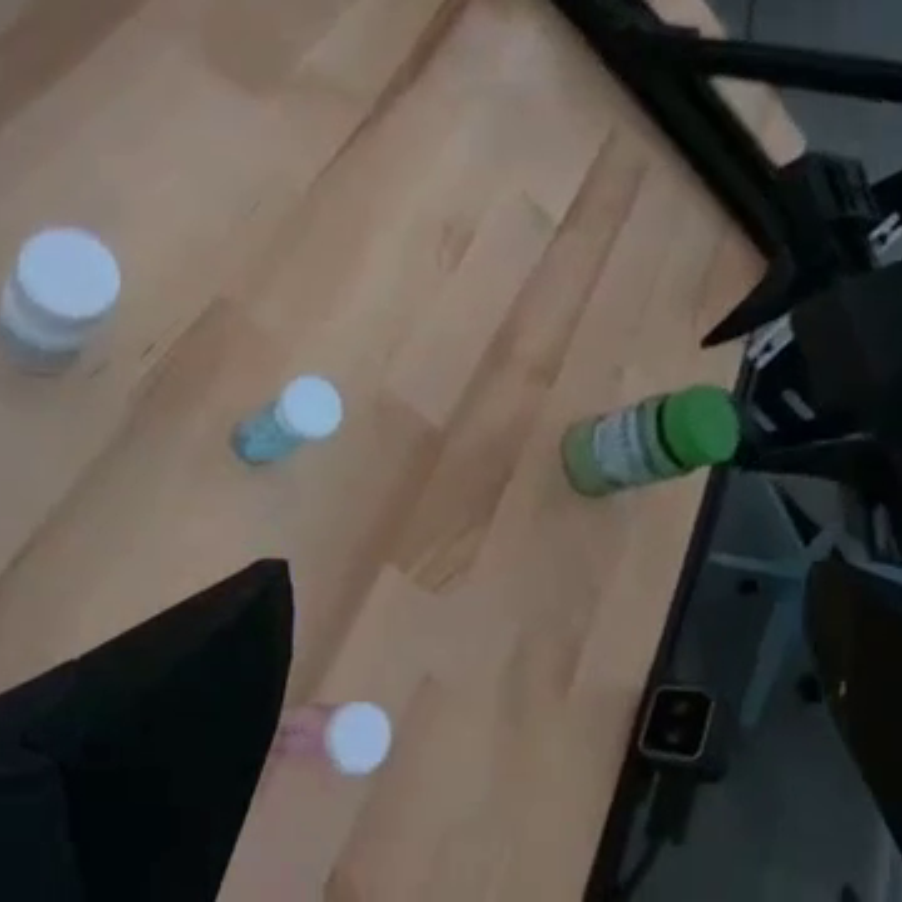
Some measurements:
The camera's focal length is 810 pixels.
<question>If someone who confuses left with right were asked to point at the object on the right here, which would they point at, the white bottle near (61, 291) or the white cap near (362, 727)?</question>
<answer>the white bottle</answer>
<question>Is the gripper's left side, from the camera's view, the side facing the white cap near (362, 727)?</question>
<answer>yes</answer>
<question>In a mirrored, selfie-style preview of this shot, which way from the white bottle near (61, 291) is the green bottle near (640, 447): left or right?</question>
<answer>left</answer>
<question>With columns numbered from the left edge, is the column shift that would bring the green bottle near (640, 447) to the centre positive or negative?</question>
<answer>negative</answer>
<question>If y coordinates were measured upward from the bottom edge of the photo, which of the green bottle near (640, 447) or the white bottle near (61, 291) would have the smaller y?</question>
<answer>the green bottle</answer>
<question>Which is safer from a crop that removes the bottom part of the photo, the green bottle near (640, 447) or the white cap near (362, 727)?</question>
<answer>the green bottle</answer>
